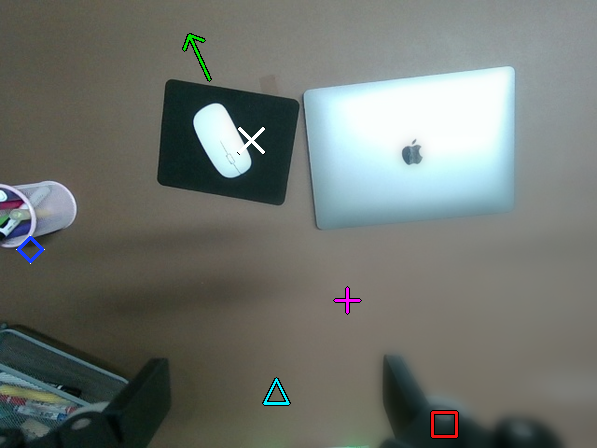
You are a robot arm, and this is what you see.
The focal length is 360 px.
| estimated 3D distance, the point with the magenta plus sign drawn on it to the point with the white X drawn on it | 299 mm |
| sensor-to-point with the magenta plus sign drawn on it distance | 598 mm |
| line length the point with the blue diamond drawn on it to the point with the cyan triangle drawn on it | 491 mm |
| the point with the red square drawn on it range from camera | 99 mm |
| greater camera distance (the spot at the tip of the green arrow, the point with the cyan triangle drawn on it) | the point with the cyan triangle drawn on it |
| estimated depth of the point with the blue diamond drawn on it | 612 mm |
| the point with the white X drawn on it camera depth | 553 mm |
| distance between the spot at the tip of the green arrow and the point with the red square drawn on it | 583 mm |
